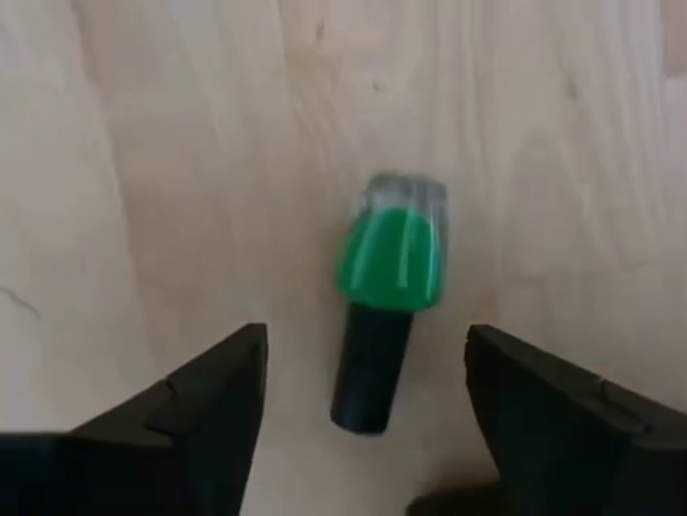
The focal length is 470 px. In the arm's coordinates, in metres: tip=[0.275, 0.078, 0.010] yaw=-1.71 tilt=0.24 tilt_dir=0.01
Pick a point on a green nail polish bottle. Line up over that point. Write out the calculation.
Green nail polish bottle: at (391, 264)
Spot straight below the gripper: (363, 339)
Offset right in the image ≈ 0.006 m
Offset up in the image ≈ 0.018 m
Image right, in the arm's axes = (cos(yaw), sin(yaw)) = (cos(-1.71), sin(-1.71)) = (-0.139, -0.990)
Image up, in the arm's axes = (-sin(yaw), cos(yaw)) = (0.990, -0.139)
Move = offset right × image right + offset up × image up = 0.006 × (-0.139, -0.990) + 0.018 × (0.990, -0.139) = (0.017, -0.008) m
New position = tip + move = (0.275, 0.078) + (0.017, -0.008) = (0.292, 0.070) m
Distance to move = √(0.017² + (-0.008)²) = 0.019 m
Lined up before the move (within 0.02 m)? 0.019 < 0.02, so yes
